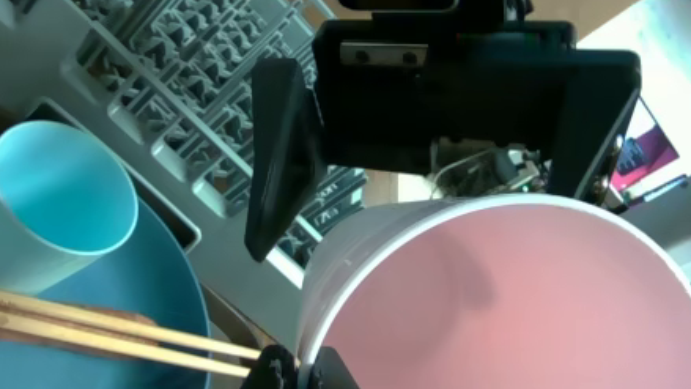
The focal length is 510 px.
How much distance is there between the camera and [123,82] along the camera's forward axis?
0.325 metres

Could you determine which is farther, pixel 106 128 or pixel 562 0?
pixel 562 0

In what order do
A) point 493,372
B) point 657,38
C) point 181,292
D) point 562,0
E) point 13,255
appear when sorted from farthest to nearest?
point 657,38, point 562,0, point 181,292, point 13,255, point 493,372

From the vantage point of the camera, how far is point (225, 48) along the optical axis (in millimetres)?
609

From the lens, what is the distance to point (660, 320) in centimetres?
10.5

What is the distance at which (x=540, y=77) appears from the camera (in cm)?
18.6

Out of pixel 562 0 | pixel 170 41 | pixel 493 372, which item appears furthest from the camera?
pixel 562 0

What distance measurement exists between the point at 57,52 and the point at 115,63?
0.119 ft

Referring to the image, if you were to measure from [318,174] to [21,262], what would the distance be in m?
0.146

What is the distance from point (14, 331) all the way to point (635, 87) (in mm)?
287

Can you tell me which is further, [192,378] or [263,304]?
[263,304]

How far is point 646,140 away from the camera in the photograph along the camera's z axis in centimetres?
298.9

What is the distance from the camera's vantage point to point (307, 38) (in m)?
0.733

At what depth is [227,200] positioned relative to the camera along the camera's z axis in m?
0.377

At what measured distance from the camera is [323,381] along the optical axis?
3.06 inches

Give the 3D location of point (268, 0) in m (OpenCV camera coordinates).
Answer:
(-0.113, -0.281, 0.731)

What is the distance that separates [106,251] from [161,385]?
0.110 meters

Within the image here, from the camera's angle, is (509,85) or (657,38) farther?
(657,38)

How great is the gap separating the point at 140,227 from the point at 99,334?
0.269ft

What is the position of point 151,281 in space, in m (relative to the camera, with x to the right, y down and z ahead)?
(-0.128, 0.057, 0.327)

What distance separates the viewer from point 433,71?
0.651ft

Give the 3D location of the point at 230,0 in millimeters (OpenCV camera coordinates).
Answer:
(-162, -272, 703)

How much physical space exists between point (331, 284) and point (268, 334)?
1.170 feet
